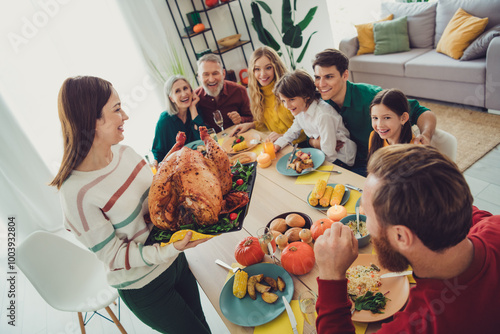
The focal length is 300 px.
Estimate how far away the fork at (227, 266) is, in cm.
140.7
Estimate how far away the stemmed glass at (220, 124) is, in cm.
265.4
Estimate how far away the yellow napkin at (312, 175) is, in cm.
184.9
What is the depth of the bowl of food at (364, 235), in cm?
133.5
